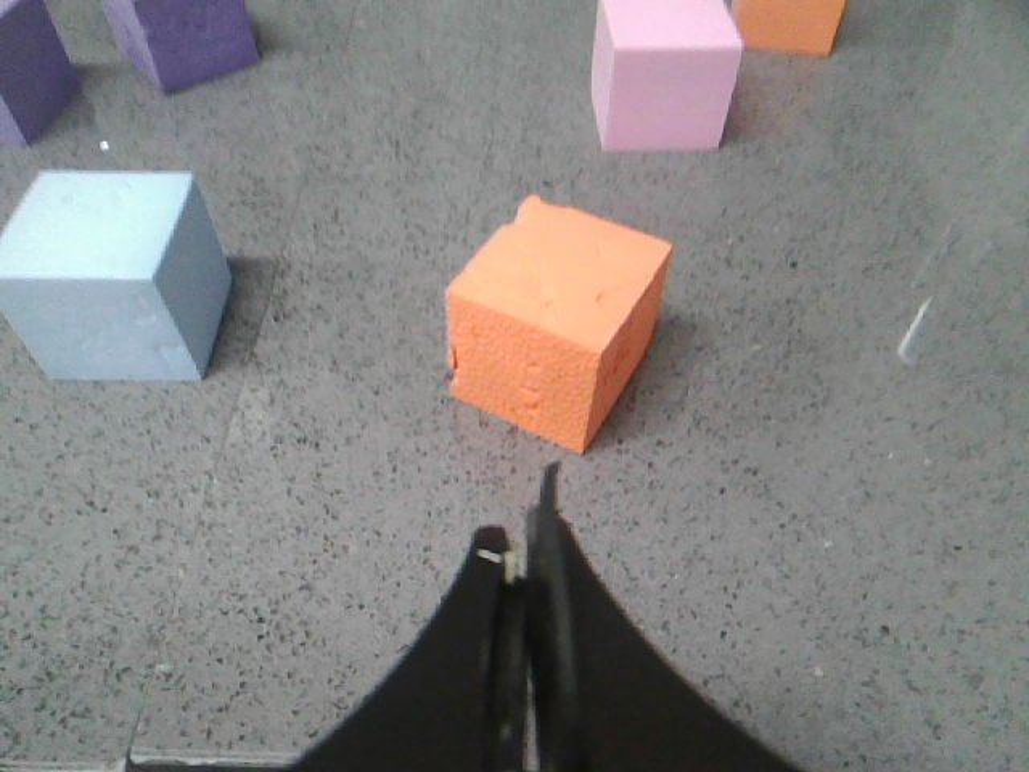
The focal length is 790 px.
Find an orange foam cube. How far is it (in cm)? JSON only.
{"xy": [555, 336], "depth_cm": 25.7}
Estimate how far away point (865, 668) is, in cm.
25.0
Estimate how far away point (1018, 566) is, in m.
0.272
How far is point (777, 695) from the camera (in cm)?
24.4
